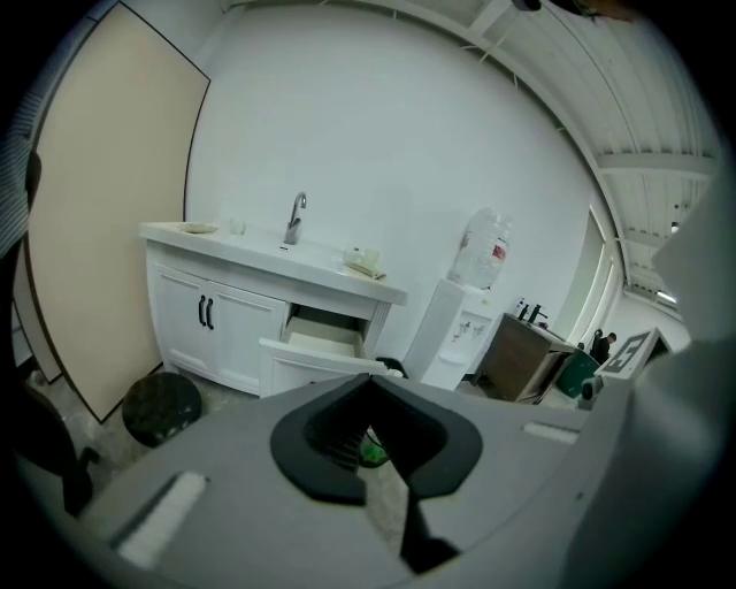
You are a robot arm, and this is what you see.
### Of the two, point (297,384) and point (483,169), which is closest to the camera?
point (297,384)

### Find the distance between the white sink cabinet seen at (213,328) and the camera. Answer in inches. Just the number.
19.9

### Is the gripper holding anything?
No, the gripper doesn't appear to be holding anything.

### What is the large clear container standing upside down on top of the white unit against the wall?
It is a water bottle on a water dispenser.

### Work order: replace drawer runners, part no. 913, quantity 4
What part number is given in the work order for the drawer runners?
Part no. 913

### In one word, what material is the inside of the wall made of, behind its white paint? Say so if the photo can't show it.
Unknown

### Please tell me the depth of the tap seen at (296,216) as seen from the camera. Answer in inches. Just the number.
31.2

